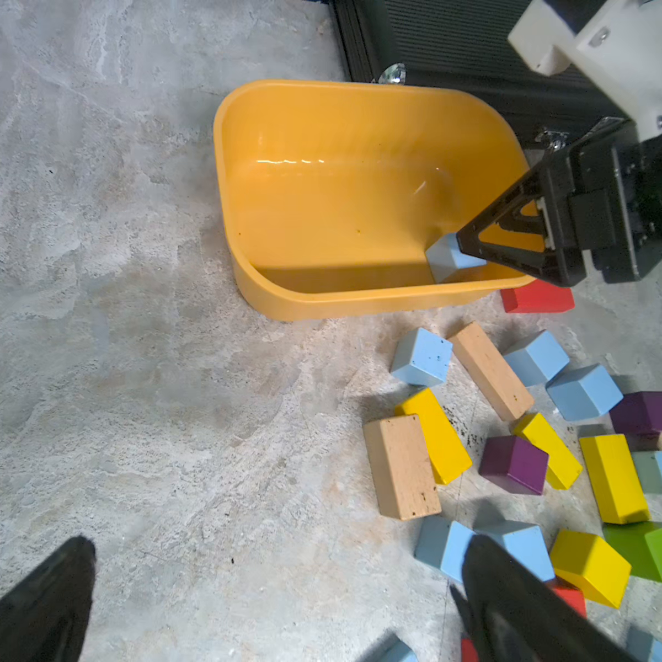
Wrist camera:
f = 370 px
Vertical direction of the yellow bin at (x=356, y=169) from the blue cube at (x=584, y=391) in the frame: up
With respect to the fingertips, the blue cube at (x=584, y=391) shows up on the right side of the frame.
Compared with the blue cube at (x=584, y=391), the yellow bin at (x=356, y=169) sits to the left in the photo.
